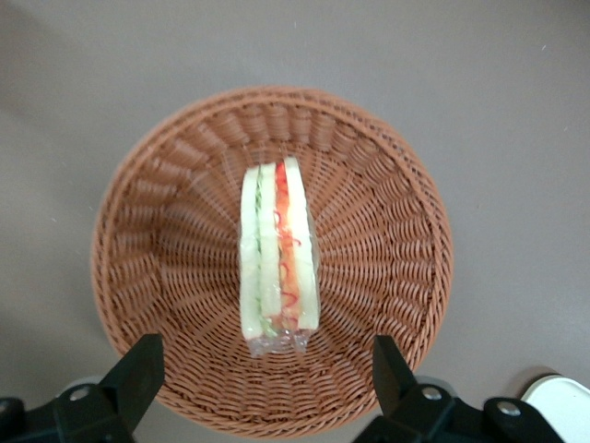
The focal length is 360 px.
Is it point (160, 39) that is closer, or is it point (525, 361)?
point (160, 39)

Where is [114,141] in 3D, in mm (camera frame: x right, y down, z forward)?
(-166, -77, 324)

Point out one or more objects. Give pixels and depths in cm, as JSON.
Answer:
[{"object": "basket", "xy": [388, 278], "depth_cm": 33.6}, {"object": "sandwich", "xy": [279, 258], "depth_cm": 23.7}]

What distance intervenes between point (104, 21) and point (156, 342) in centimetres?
30.5

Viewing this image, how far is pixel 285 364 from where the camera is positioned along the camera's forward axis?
33.9 centimetres

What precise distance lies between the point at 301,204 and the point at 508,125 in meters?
0.227

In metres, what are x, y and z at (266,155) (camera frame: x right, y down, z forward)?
(-0.027, -0.063, 0.320)

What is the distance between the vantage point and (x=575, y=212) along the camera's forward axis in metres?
0.352

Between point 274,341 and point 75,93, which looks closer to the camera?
point 274,341

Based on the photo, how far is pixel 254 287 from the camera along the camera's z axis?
22.9 centimetres

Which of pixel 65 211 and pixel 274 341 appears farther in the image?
pixel 65 211

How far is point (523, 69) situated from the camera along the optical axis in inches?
13.10

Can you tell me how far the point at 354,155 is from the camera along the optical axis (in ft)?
1.008

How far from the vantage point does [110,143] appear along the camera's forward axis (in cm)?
32.4

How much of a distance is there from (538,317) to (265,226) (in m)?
0.305

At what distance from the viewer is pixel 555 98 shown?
337 mm

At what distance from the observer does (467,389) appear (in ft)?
1.208

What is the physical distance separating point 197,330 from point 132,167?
0.158 meters
